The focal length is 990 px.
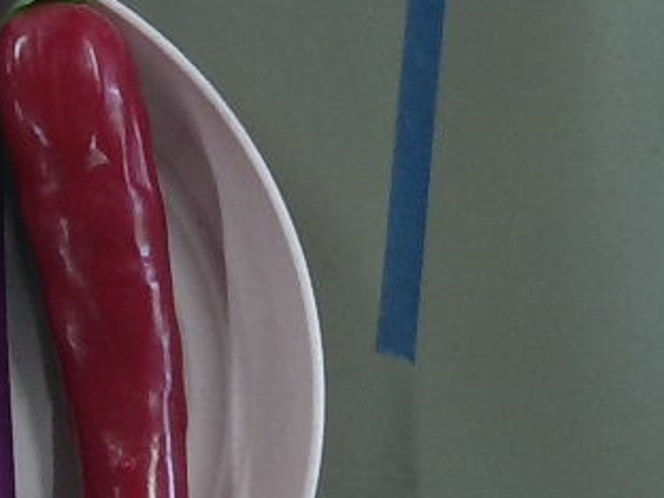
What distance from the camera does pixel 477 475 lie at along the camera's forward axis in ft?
0.842

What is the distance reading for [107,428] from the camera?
22.2cm

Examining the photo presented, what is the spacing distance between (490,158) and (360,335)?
6.0cm

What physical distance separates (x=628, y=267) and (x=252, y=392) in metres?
0.106

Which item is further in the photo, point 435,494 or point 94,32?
point 435,494

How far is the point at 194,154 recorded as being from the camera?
24.6cm

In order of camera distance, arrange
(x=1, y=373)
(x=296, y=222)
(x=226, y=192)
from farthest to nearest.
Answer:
(x=296, y=222), (x=226, y=192), (x=1, y=373)

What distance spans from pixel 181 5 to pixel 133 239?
0.081m

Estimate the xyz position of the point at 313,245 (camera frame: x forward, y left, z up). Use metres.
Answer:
(0.264, 0.005, 0.001)

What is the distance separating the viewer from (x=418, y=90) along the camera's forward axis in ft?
0.905

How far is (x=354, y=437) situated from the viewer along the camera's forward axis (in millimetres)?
255

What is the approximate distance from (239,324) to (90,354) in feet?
0.131

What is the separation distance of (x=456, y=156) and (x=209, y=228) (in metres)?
0.071

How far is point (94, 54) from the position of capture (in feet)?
0.731

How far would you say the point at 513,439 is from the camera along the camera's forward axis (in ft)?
0.851

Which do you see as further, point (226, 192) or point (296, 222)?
point (296, 222)

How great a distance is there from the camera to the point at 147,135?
23.4 cm

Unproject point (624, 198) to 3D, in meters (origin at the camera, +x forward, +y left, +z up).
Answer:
(0.276, -0.077, 0.013)

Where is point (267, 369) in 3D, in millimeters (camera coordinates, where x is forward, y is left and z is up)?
(239, 16, -29)

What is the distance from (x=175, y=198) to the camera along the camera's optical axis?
0.253 m

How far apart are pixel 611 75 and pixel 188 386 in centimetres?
14.2

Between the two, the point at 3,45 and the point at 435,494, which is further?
the point at 435,494

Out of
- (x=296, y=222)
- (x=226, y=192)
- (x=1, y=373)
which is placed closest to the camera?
(x=1, y=373)
